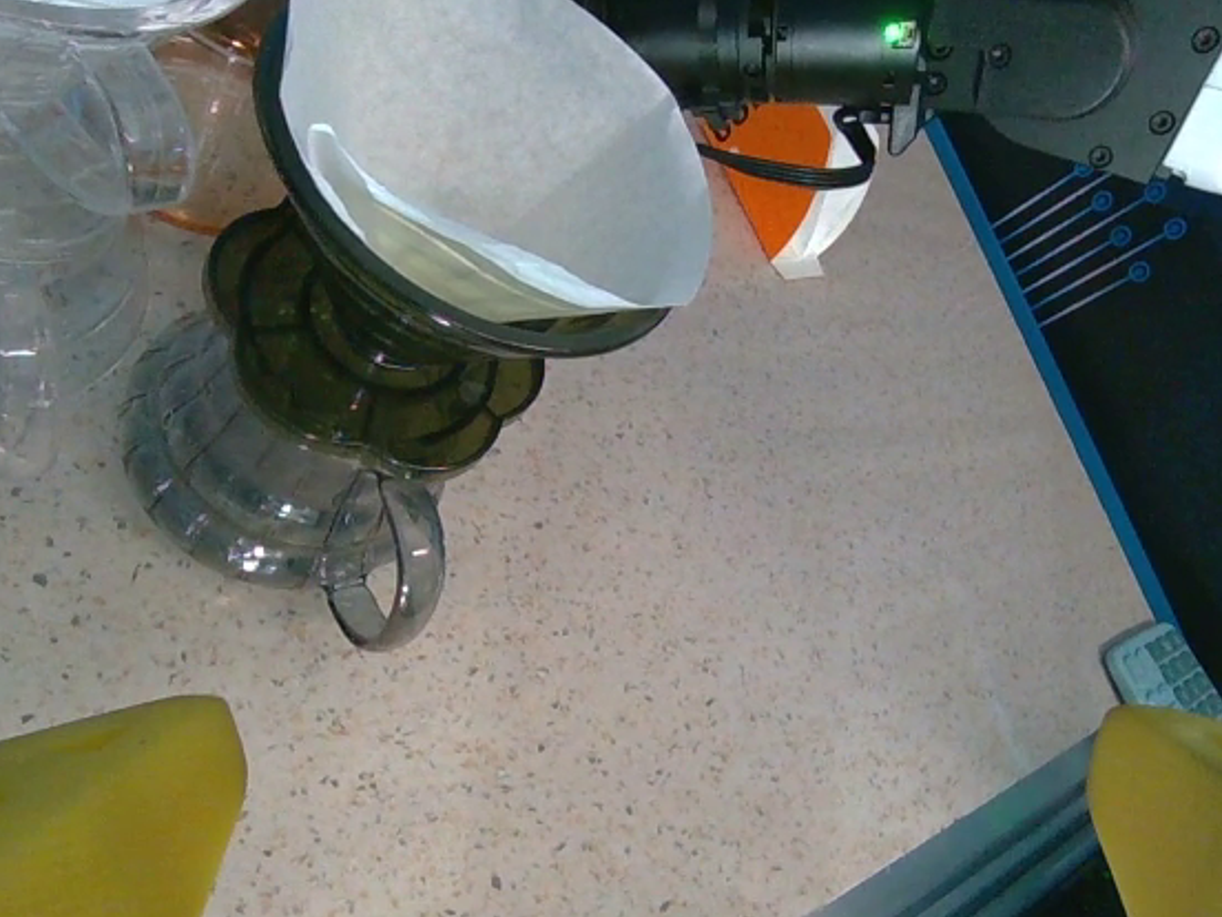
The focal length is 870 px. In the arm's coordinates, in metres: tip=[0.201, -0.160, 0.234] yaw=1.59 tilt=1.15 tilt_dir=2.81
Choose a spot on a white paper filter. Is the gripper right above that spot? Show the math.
White paper filter: at (501, 147)
Where the gripper would land: (189, 879)
Error right in the picture ~ -0.001 m
Error up in the picture ~ 0.166 m
Picture right, in the arm's axes = (cos(yaw), sin(yaw)) = (cos(1.59), sin(1.59)) = (-0.019, 1.000)
Picture up, in the arm's axes = (-sin(yaw), cos(yaw)) = (-1.000, -0.019)
Move = error right * picture right + error up * picture up = -0.001 * (-0.019, 1.000) + 0.166 * (-1.000, -0.019) = (-0.166, -0.004) m
Goal = tip + move = (0.201, -0.160) + (-0.166, -0.004) = (0.035, -0.164) m
Distance to move = sqrt((-0.166)**2 + (-0.004)**2) = 0.166 m
Lined up (within 0.02 m)? 0.166 >= 0.02, so no
